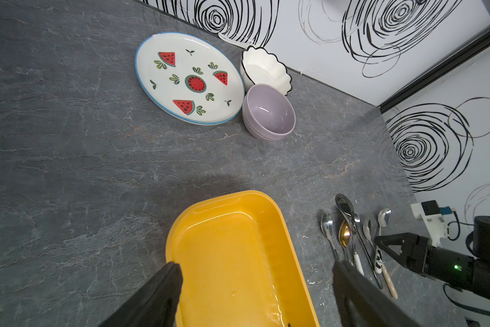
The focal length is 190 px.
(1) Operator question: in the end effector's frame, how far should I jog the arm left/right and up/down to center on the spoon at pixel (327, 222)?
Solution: Move the gripper 15.4 centimeters to the right and 20.0 centimeters down.
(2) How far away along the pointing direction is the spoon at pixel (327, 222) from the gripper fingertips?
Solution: The spoon at pixel (327, 222) is 24.4 centimeters ahead.
